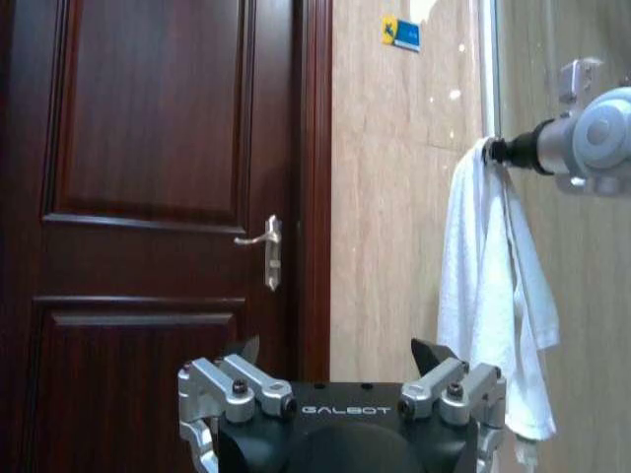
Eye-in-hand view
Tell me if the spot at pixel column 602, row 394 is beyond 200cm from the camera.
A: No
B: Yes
A
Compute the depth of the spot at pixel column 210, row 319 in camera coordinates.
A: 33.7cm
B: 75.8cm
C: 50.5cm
B
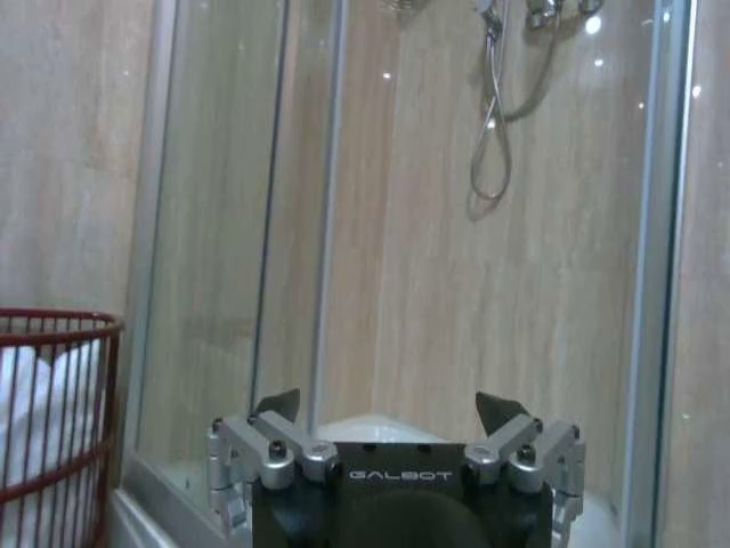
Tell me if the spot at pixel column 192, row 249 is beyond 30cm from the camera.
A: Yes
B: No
A
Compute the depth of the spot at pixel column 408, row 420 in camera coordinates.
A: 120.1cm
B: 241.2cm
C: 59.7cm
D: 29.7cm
A
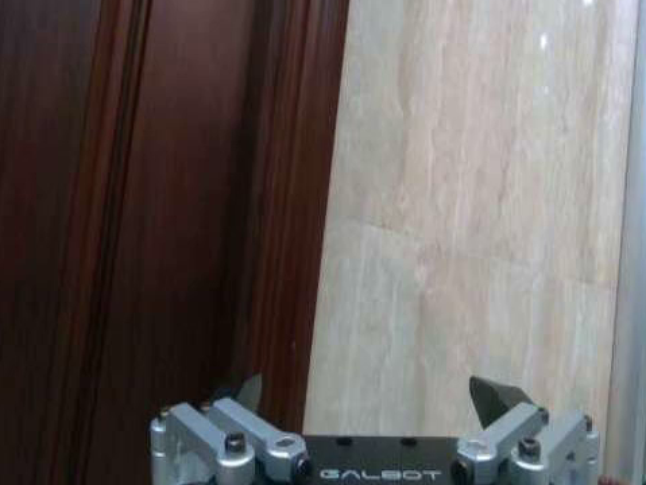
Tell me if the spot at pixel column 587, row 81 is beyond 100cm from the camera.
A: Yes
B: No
B
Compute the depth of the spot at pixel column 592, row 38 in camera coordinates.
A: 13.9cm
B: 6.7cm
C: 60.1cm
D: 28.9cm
C
